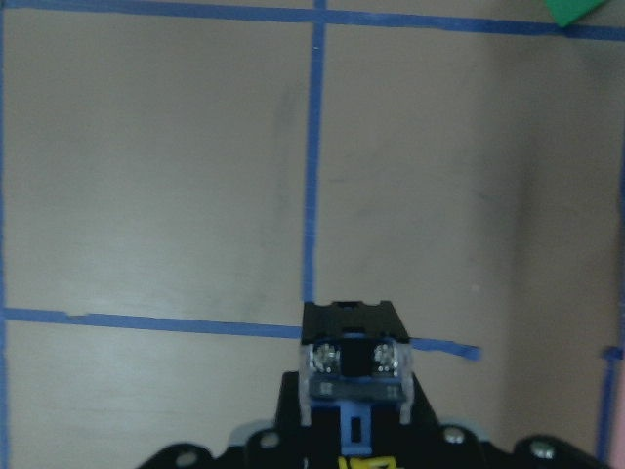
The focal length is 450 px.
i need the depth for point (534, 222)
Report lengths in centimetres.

around 34.7 cm

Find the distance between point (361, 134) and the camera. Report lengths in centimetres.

around 34.3 cm

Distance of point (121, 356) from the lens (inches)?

around 14.1 in

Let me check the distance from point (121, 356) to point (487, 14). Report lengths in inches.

around 15.1 in

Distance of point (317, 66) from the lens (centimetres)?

around 33.9 cm

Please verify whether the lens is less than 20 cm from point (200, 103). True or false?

false

